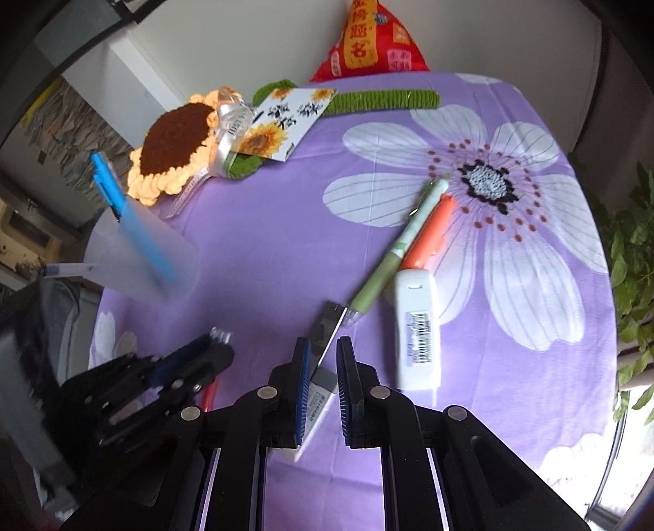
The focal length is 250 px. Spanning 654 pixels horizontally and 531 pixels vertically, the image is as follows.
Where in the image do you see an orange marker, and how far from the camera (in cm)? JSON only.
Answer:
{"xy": [429, 237], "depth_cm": 14.9}

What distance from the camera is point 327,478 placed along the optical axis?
0.396 feet

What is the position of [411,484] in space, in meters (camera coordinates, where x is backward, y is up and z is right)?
(-0.041, -0.047, 0.020)

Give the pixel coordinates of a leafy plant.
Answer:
[634,262]

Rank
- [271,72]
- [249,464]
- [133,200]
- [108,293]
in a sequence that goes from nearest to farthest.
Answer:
[249,464] < [133,200] < [108,293] < [271,72]

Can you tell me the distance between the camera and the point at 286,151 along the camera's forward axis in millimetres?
205

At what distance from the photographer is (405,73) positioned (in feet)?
0.788

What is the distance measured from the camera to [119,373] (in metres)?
0.119

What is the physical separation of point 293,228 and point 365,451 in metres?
0.168

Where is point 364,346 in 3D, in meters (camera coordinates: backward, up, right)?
(-0.148, -0.041, 0.024)

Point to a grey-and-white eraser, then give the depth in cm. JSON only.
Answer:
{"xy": [317, 402], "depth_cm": 13.4}

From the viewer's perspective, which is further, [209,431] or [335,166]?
[335,166]

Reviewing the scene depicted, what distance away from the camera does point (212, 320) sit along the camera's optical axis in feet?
0.621

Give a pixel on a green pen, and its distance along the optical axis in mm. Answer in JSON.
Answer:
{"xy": [393, 257], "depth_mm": 154}

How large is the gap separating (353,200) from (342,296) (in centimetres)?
7.7

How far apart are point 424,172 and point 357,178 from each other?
0.056 meters

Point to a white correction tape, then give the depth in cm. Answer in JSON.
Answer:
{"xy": [419, 327], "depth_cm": 12.5}

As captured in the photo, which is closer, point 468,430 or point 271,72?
point 468,430

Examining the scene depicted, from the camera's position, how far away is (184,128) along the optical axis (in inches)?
9.16

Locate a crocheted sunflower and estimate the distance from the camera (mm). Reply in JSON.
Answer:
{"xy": [172, 143], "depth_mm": 230}

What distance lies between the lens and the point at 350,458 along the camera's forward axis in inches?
4.84

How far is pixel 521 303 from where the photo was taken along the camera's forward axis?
0.407 feet
